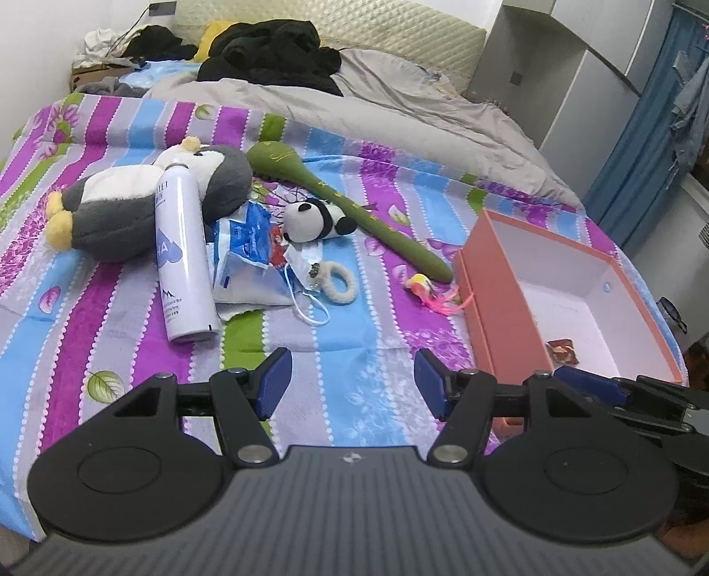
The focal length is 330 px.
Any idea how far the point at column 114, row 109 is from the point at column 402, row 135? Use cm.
Roughly 67.4 cm.
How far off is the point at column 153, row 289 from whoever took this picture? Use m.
Its depth is about 0.355 m.
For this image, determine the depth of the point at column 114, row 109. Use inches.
20.6 in or so.
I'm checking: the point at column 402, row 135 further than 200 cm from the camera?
no
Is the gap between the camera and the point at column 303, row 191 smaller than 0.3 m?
no
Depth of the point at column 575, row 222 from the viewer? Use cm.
78.8 cm, roughly.
